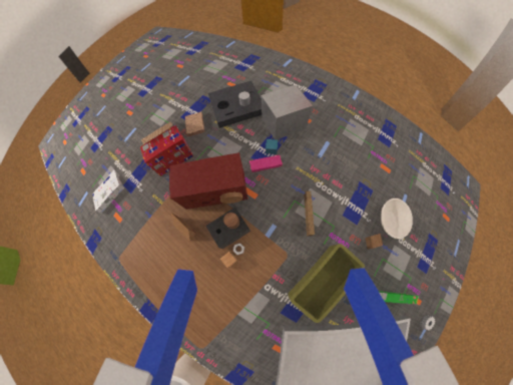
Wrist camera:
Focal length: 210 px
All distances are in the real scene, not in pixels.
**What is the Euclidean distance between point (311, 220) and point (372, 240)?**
Approximately 5.3 inches

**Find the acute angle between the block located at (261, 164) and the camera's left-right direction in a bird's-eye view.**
Approximately 12°

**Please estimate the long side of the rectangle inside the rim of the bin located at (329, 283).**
Approximately 4.9 inches

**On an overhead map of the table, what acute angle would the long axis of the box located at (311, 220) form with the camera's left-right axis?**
Approximately 89°

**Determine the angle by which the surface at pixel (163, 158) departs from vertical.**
Approximately 0°

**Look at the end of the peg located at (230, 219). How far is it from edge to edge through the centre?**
Approximately 1.0 inches

